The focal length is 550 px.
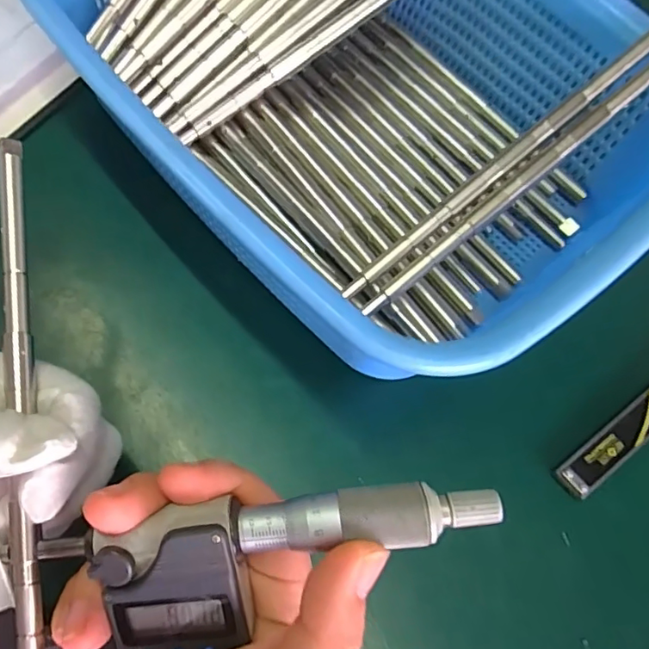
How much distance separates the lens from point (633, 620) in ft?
0.782

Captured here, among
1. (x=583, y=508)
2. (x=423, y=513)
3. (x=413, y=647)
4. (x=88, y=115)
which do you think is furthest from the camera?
(x=88, y=115)

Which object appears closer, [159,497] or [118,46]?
[159,497]

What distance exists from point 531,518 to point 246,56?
25.8cm

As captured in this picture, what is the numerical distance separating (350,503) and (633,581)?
0.168m

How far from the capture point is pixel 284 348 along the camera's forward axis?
10.65 inches

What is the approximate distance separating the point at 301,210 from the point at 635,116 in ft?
0.528

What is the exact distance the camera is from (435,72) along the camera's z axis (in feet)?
1.115

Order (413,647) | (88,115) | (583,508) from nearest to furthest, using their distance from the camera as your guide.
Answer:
(413,647) < (583,508) < (88,115)

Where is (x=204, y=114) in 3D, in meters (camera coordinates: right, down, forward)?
(-0.062, -0.102, 0.279)

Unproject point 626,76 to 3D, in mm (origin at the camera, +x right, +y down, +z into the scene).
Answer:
(125, -103, 267)

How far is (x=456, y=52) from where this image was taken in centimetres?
34.2

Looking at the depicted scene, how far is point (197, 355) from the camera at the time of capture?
277 millimetres

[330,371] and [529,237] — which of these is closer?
[330,371]

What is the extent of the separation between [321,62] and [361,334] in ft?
0.664

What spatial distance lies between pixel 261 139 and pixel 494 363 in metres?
0.164

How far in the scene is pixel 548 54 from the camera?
1.010ft

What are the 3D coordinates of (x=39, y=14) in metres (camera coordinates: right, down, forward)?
(-0.122, -0.130, 0.233)

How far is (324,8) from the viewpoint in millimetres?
289

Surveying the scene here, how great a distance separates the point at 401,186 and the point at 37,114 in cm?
20.4

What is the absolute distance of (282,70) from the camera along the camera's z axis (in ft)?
0.928

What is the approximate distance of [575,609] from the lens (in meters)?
0.238

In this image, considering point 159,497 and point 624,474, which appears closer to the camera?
point 159,497
